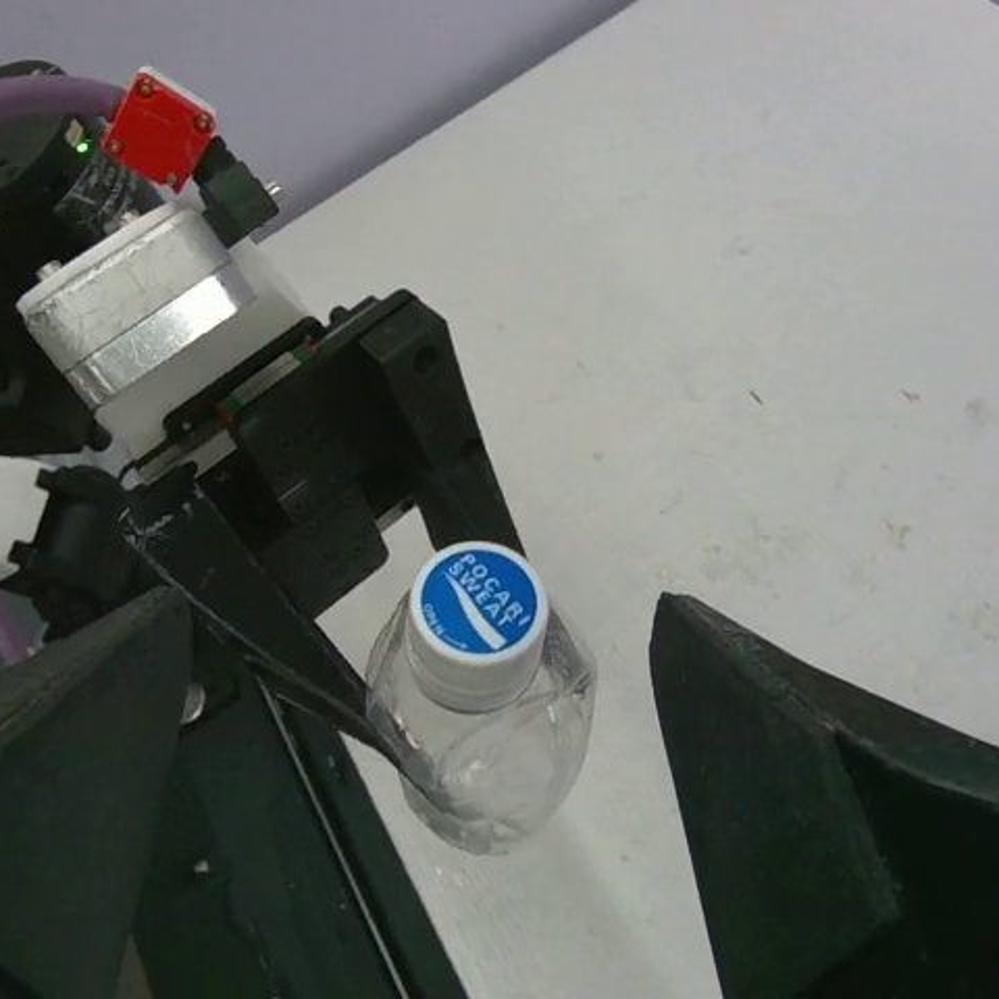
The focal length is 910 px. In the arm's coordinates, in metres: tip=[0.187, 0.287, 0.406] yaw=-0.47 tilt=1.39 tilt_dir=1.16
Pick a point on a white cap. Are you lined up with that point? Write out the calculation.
White cap: pixel (477, 602)
Where the gripper would land if lowered straight down: (490, 694)
Gap right in the image ≈ 0.001 m
Gap up in the image ≈ 0.016 m
Image right, in the arm's axes = (cos(yaw), sin(yaw)) = (cos(-0.47), sin(-0.47)) = (0.892, -0.453)
Image up, in the arm's axes = (-sin(yaw), cos(yaw)) = (0.453, 0.892)
Move = gap right * image right + gap up * image up = 0.001 * (0.892, -0.453) + 0.016 * (0.453, 0.892) = (0.008, 0.014) m
Goal = tip + move = (0.187, 0.287) + (0.008, 0.014) = (0.195, 0.301) m
Length of the move = sqrt(0.008^2 + 0.014^2) = 0.016 m
Lined up (within 0.02 m)? 0.016 < 0.02, so yes
